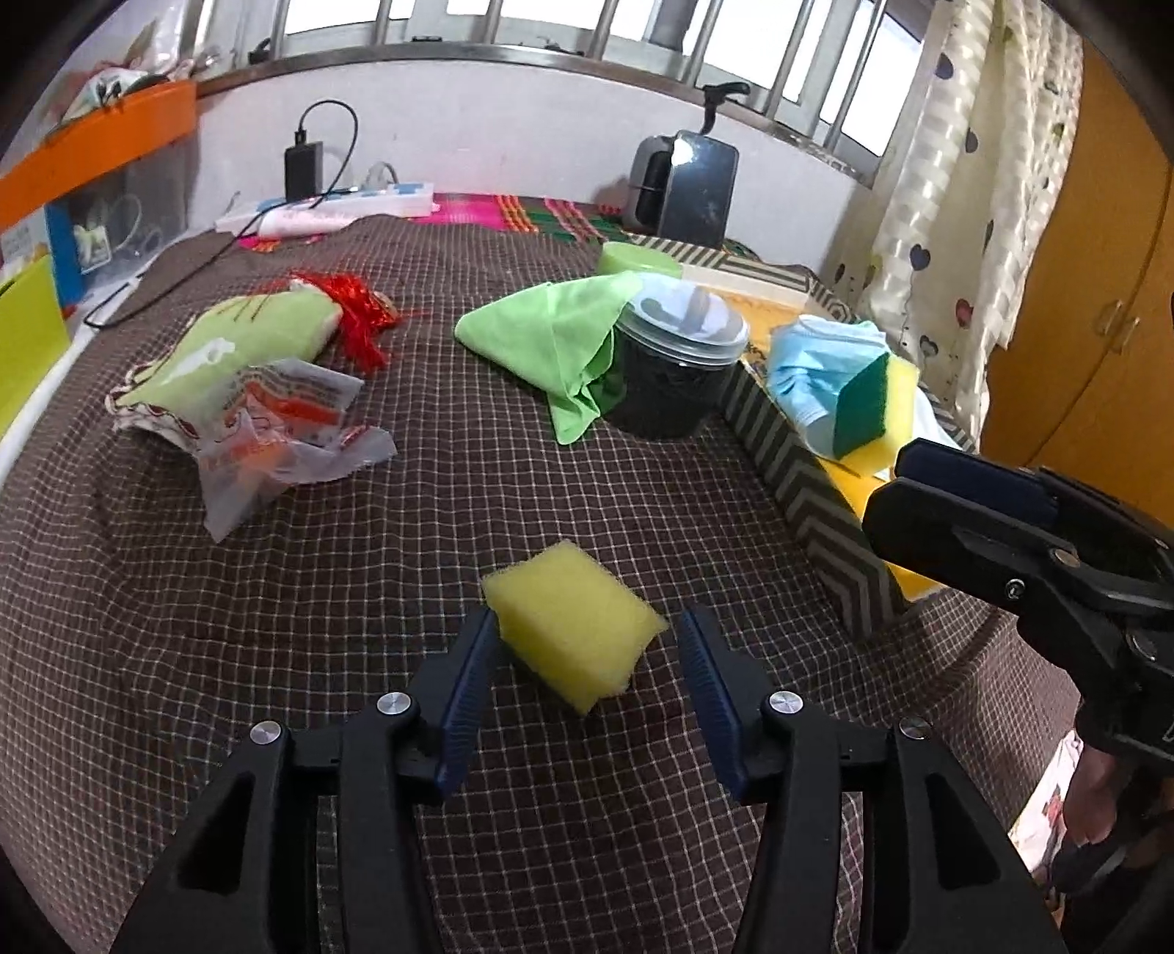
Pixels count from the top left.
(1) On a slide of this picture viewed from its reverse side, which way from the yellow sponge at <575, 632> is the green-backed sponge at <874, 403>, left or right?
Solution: left
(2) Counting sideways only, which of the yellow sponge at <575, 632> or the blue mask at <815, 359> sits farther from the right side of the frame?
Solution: the yellow sponge
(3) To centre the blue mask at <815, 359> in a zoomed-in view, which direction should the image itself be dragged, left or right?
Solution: left
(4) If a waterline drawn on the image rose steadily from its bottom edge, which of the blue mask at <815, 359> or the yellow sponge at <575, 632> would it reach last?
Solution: the blue mask
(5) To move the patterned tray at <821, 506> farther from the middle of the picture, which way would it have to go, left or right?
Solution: right
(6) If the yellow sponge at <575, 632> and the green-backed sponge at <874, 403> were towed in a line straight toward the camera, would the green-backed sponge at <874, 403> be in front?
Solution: no
